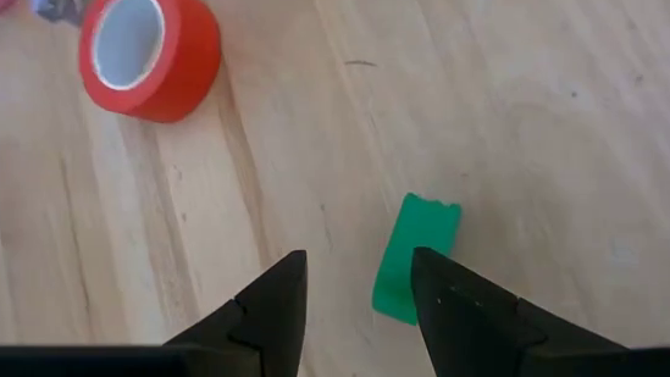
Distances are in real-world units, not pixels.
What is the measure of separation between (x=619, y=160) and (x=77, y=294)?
242 millimetres

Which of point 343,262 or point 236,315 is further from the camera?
point 343,262

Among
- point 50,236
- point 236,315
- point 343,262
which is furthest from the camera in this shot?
point 50,236

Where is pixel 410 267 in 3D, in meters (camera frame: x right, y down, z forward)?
(0.022, 0.024, 0.118)

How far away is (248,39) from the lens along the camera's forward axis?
168 mm

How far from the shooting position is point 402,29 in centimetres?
14.2

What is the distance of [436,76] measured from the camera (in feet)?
0.447

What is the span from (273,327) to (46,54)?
0.246 m

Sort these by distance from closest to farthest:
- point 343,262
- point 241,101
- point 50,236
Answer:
point 343,262 → point 241,101 → point 50,236

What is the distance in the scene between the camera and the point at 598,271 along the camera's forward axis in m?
0.115

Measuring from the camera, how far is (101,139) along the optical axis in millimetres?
201

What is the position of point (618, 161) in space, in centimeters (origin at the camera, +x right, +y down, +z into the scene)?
(8.0, -0.8, 11.5)

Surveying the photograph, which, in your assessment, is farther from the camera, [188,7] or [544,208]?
[188,7]

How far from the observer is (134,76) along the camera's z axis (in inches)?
6.56

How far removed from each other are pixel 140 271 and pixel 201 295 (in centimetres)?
3.9

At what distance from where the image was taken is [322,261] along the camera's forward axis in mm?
148

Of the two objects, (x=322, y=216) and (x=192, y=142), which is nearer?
(x=322, y=216)

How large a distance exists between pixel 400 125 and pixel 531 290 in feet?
0.220

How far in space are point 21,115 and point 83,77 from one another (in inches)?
3.88

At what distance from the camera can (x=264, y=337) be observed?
2.37 inches

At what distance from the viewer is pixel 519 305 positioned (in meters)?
0.072

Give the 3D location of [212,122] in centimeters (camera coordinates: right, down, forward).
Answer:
(-5.4, -2.9, 17.3)
